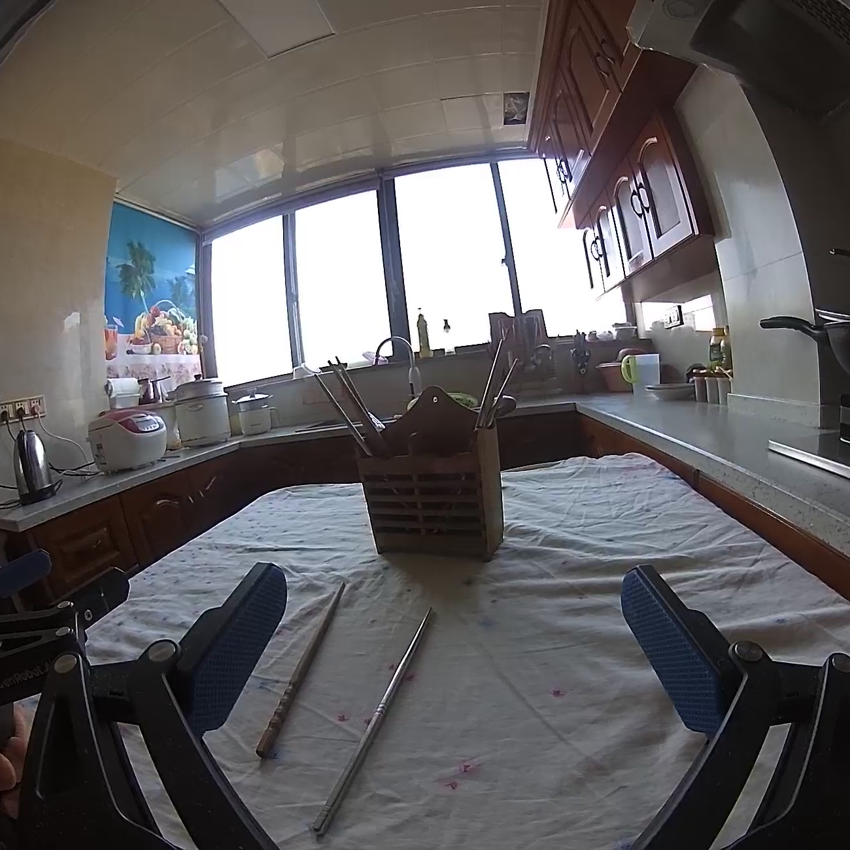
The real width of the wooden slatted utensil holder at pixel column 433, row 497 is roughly 147 mm.
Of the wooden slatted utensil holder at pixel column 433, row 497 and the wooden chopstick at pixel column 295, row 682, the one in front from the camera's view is the wooden chopstick.
